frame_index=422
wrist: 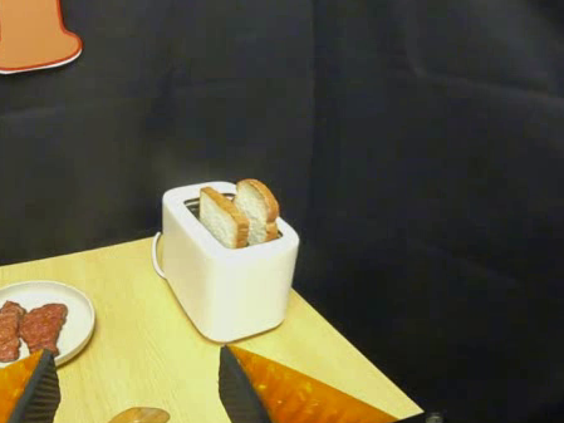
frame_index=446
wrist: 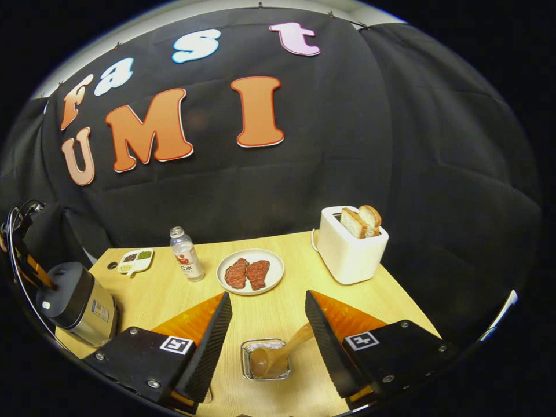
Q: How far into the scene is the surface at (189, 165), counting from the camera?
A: 571 mm.
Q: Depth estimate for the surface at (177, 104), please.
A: 467 mm.
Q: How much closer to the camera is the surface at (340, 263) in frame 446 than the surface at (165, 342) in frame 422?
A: 74 mm.
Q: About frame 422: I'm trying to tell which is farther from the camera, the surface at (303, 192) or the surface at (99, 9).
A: The surface at (303, 192).
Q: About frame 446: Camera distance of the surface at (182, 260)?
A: 433 mm.
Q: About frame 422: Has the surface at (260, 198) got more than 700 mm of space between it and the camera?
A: No.
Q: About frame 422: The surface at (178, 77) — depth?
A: 656 mm.
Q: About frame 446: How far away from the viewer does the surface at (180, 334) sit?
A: 70 mm.
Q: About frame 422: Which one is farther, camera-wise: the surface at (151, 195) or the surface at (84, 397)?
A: The surface at (151, 195).
